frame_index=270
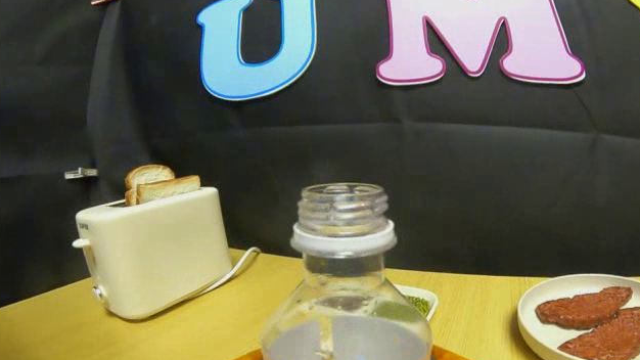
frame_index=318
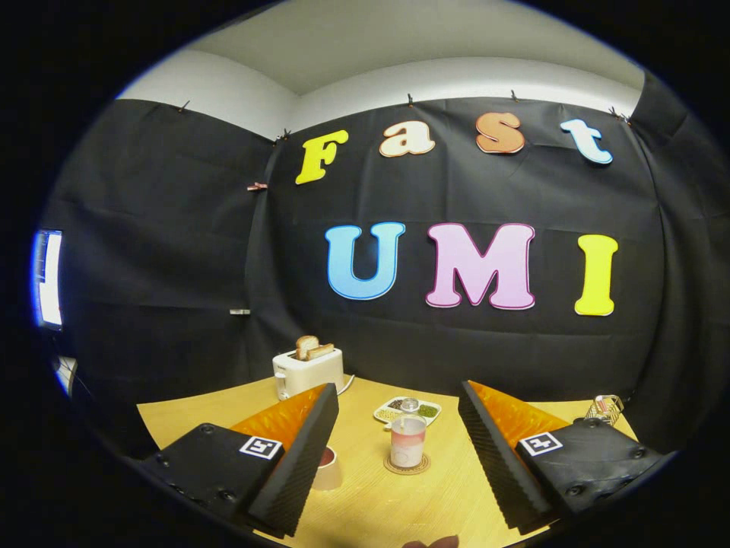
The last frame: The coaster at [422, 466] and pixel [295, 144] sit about 65 inches from each other.
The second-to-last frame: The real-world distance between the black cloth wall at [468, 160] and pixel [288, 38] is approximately 16 inches.
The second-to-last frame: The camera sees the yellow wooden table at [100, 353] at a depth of 11 inches.
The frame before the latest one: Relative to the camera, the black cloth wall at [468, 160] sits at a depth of 18 inches.
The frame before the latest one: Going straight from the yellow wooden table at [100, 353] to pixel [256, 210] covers 17 inches.
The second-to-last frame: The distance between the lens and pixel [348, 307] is 4 inches.
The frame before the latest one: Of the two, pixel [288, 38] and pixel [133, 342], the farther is pixel [288, 38].
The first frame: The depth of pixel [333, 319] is 4 inches.
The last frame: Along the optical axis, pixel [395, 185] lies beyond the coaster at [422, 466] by 22 inches.
